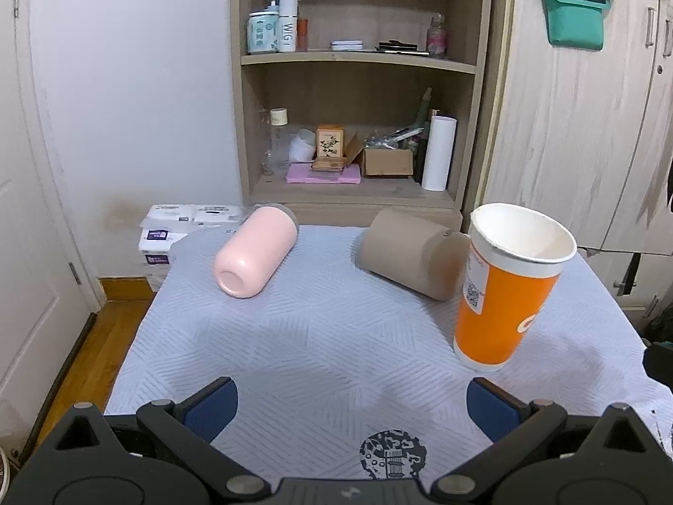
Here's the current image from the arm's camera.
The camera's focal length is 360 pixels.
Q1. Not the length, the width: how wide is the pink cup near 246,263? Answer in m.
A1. approximately 0.06 m

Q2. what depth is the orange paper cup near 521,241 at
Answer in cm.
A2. approximately 27 cm

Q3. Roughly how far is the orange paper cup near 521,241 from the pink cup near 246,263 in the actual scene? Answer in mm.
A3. approximately 253 mm

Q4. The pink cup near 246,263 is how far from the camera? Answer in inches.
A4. approximately 13 in

